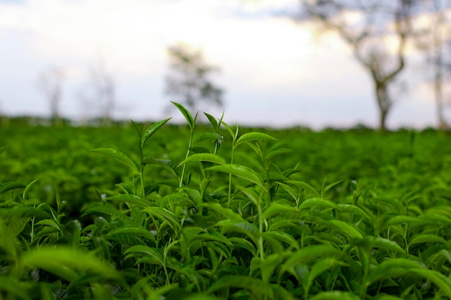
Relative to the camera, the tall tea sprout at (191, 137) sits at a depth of 0.938 m.
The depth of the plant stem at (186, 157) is 0.931 m.
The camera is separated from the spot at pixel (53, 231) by 0.938 m.
